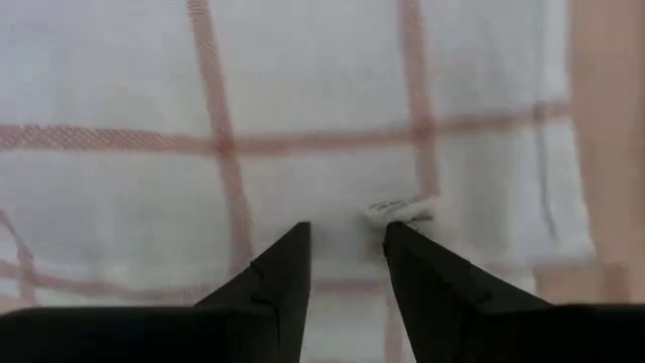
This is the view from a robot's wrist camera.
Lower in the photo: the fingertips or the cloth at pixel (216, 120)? the fingertips
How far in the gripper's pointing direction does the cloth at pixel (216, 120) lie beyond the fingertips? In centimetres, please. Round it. 1
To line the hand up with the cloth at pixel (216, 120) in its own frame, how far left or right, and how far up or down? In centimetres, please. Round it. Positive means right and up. [-4, 4]
